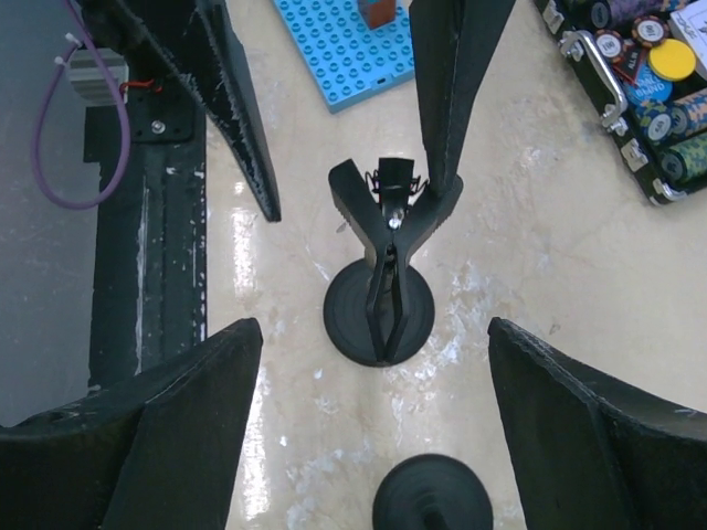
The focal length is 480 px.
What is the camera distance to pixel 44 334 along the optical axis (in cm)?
48.2

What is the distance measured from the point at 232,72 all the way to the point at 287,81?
1.462ft

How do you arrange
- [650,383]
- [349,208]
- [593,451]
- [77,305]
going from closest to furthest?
[593,451], [349,208], [650,383], [77,305]

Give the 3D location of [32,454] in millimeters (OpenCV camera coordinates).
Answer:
(-37, 22, 57)

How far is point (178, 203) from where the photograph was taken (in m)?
0.513

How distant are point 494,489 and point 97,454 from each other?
1.463 ft

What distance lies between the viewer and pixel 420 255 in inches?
19.45

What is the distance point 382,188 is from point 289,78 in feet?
1.340

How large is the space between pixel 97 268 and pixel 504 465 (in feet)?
1.461

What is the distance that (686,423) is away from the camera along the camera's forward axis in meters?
0.065

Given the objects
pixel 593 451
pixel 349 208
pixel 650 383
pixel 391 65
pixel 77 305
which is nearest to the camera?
pixel 593 451

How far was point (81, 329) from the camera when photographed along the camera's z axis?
482 millimetres

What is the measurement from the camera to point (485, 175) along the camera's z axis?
51.1 cm

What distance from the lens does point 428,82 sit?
0.510 ft

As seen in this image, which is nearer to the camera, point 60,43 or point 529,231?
point 529,231

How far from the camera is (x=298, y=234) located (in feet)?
1.654

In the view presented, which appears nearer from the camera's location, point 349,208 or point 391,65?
point 349,208

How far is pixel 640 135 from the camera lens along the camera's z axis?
0.475m

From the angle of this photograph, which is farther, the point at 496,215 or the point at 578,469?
the point at 496,215

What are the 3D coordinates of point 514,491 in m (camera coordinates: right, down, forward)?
(0.151, 0.213, 0.438)

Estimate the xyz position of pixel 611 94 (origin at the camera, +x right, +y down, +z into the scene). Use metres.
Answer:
(0.263, -0.174, 0.474)

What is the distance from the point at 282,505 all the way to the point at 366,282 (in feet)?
0.734

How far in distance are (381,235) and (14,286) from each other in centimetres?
47.2
